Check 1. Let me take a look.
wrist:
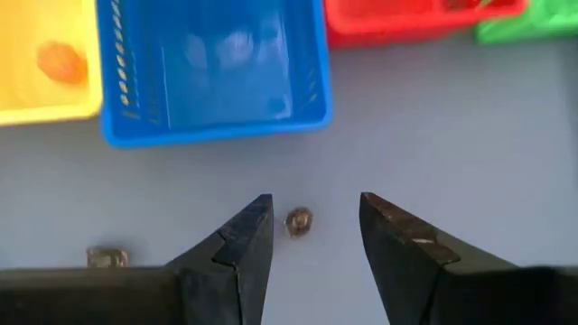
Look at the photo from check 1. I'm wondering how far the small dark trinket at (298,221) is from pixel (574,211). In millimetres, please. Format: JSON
{"estimate_mm": 210}
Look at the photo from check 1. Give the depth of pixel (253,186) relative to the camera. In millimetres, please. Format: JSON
{"estimate_mm": 201}
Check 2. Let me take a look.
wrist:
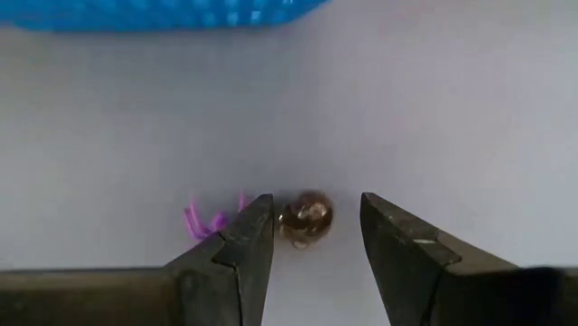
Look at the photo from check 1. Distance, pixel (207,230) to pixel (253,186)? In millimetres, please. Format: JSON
{"estimate_mm": 42}
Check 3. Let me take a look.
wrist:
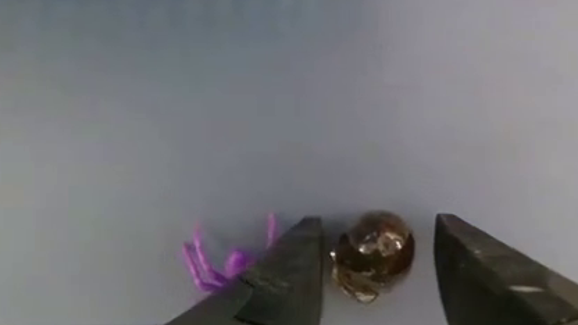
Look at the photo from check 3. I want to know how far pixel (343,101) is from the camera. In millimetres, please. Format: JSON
{"estimate_mm": 110}
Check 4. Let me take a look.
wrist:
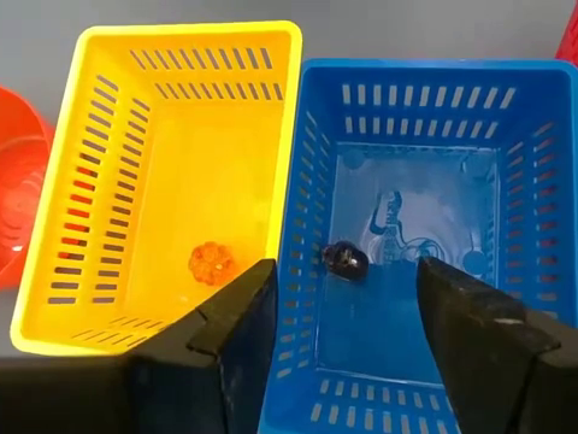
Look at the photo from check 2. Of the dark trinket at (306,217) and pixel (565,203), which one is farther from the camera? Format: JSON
{"estimate": "pixel (565,203)"}
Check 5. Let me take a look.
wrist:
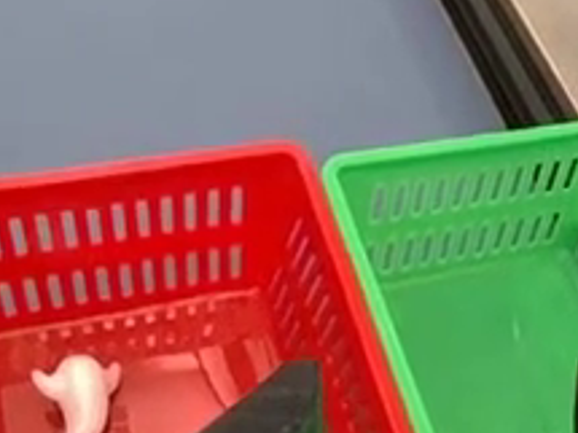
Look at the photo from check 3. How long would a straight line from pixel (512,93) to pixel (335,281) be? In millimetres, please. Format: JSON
{"estimate_mm": 66}
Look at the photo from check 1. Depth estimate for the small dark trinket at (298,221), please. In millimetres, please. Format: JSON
{"estimate_mm": 193}
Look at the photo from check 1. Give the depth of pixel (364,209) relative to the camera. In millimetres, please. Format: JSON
{"estimate_mm": 102}
